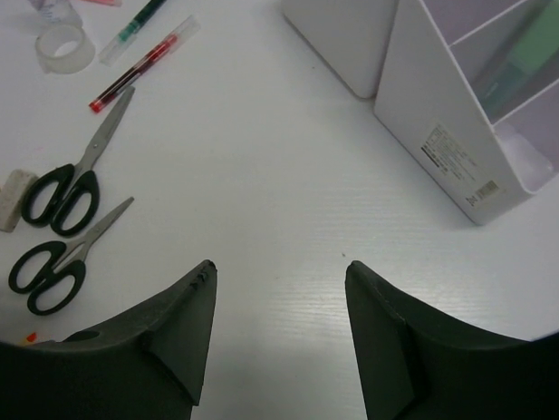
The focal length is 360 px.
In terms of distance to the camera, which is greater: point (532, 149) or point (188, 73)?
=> Point (188, 73).
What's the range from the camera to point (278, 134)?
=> 32.4 cm.
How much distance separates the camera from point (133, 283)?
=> 28.5 cm.
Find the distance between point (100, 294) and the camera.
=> 28.3 cm.
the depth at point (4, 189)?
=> 31.1 cm.
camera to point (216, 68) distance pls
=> 35.5 cm.
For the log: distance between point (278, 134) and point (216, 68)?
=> 9.9 cm.
